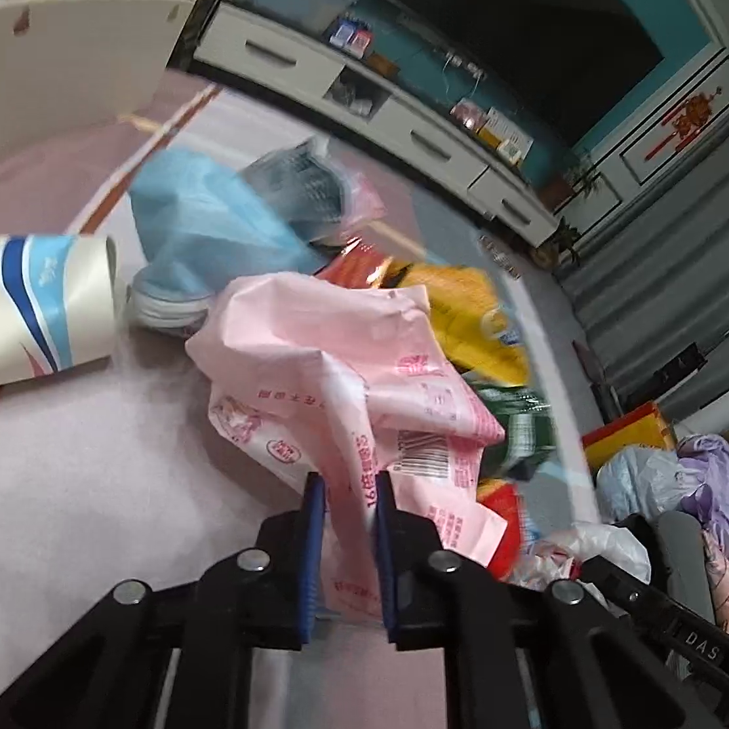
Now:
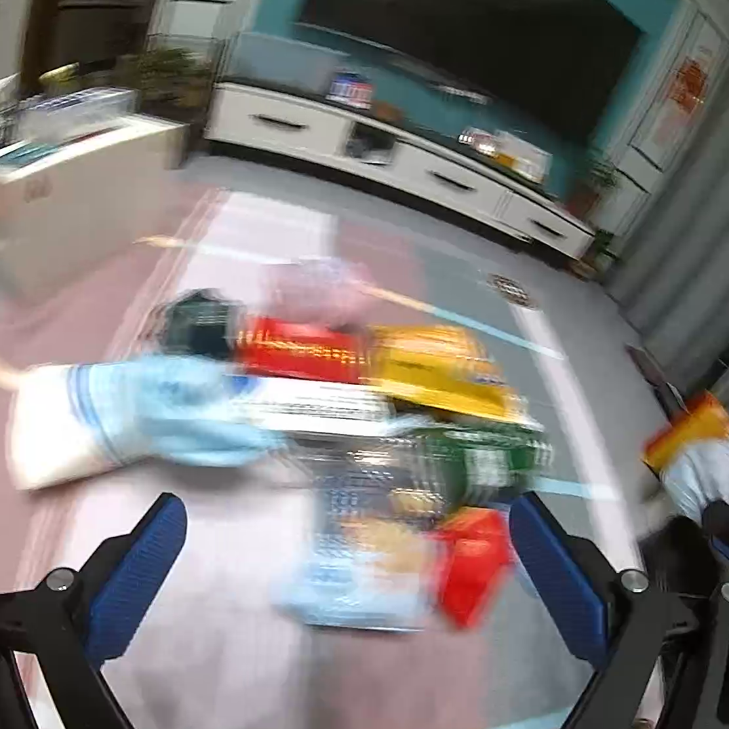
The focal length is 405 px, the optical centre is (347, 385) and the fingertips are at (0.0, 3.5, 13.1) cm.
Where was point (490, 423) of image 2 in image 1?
[498, 385]
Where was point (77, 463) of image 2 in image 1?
out of view
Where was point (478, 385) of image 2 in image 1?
[491, 339]
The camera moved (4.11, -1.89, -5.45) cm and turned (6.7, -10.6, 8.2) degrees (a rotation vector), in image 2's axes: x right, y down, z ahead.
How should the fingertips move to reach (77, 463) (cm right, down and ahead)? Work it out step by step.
Match in image 1: out of view, so can't triangulate
Depth ≈ 18.4 cm
Right of the camera ≈ -14.9 cm
Down from the camera ≈ 4.3 cm
Offset = (right, down, depth) - fingertips = (-14.9, 4.3, 18.4) - (0.0, 3.5, 13.1) = (-14.9, 0.8, 5.3) cm
Would closing now pinch that exact spot? no
